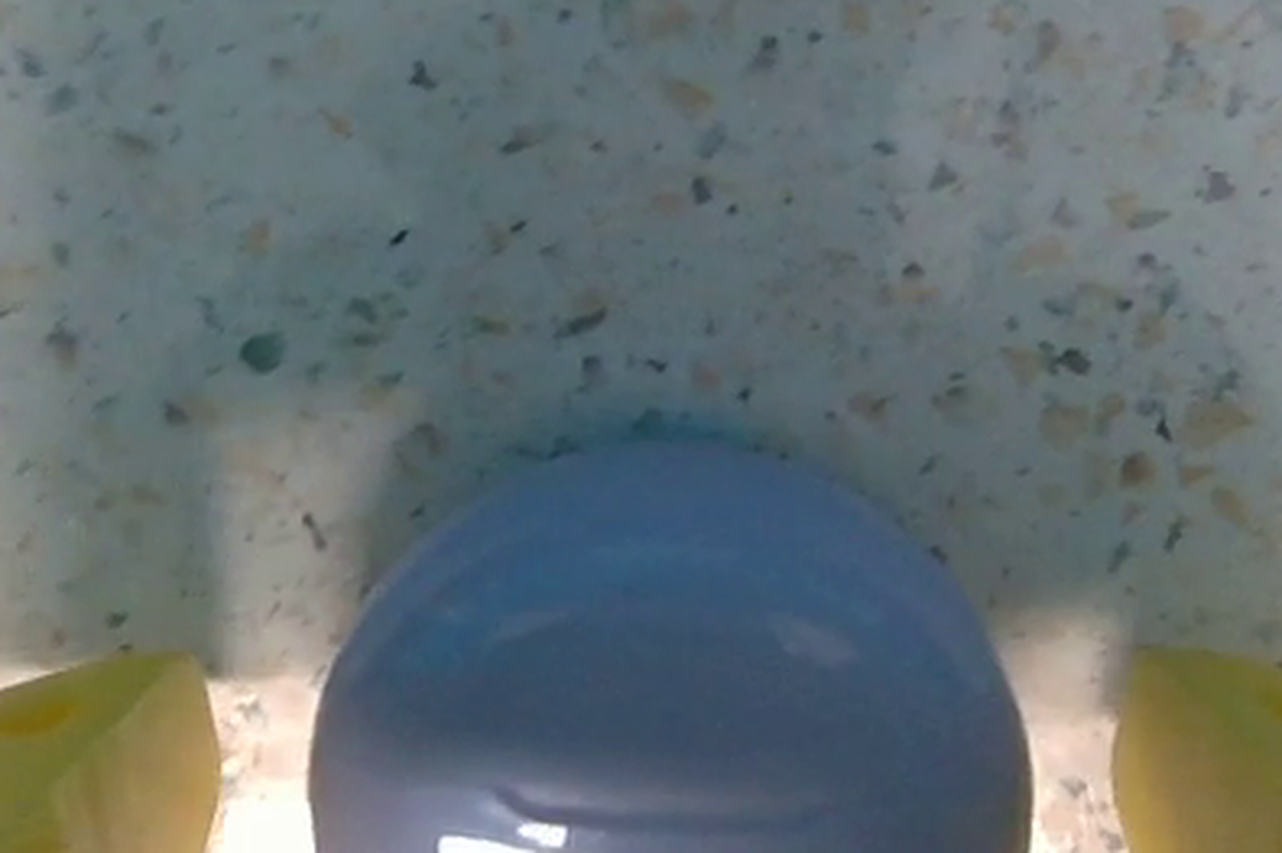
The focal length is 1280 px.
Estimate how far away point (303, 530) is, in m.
0.098
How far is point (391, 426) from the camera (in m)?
0.096
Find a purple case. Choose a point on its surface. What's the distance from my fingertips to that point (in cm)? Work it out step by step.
Where the fingertips would meet: at (662, 715), depth: about 9.3 cm
Purple case: at (673, 796), depth: about 7.8 cm
Ahead = object depth - fingertip depth = 7.8 - 9.3 = -1.5 cm
Right of the fingertips: about 0.0 cm
Down from the fingertips: about 0.0 cm
Straight-line distance = sqrt(ahead^2 + right^2 + down^2) = sqrt((-1.5)^2 + 0.0^2 + 0.0^2) = 1.5 cm
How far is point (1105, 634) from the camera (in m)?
0.096
